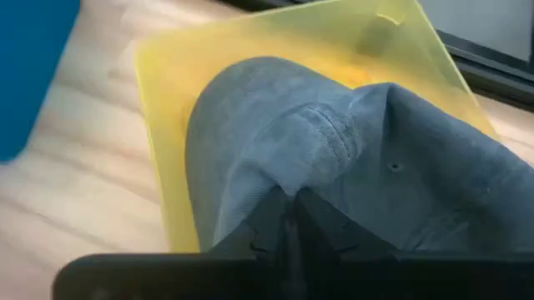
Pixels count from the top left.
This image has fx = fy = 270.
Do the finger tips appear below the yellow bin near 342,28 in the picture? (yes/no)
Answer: yes
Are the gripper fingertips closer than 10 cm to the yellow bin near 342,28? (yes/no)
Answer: no
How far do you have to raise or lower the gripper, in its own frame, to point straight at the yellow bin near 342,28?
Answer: up by 7.1 cm
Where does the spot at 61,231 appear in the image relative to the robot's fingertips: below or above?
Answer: below
